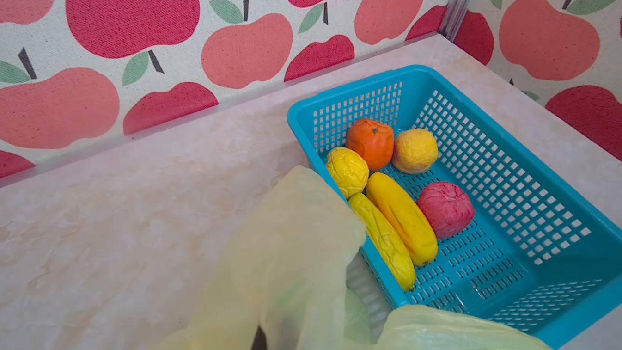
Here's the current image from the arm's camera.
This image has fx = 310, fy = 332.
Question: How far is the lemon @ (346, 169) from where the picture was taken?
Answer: approximately 434 millimetres

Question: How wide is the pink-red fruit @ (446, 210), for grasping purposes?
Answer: approximately 62 millimetres

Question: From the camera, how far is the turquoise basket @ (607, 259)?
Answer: approximately 335 millimetres

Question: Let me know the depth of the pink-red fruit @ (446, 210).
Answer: approximately 398 millimetres

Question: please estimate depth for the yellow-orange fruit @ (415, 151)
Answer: approximately 461 millimetres

